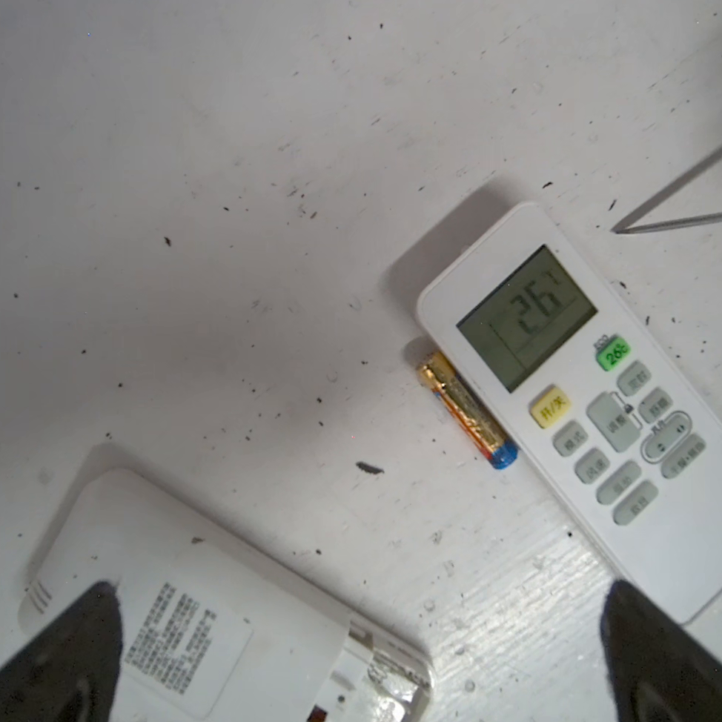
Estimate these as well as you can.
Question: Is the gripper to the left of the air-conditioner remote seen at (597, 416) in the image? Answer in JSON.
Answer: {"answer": true}

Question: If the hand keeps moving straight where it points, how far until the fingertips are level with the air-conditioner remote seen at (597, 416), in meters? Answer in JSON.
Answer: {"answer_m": 0.065}

